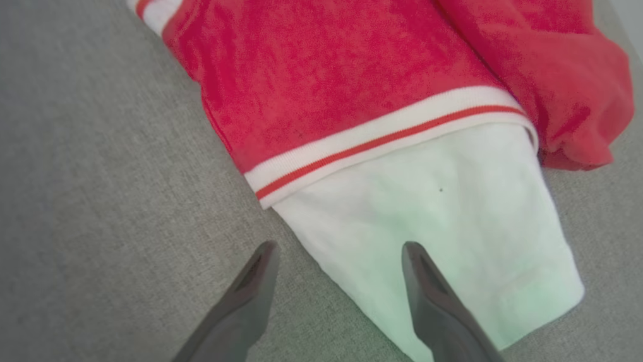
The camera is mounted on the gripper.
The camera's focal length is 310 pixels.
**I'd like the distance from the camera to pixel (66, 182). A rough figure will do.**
136 mm

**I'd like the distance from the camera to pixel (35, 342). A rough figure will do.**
127 mm

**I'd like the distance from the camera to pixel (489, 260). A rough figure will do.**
143 mm

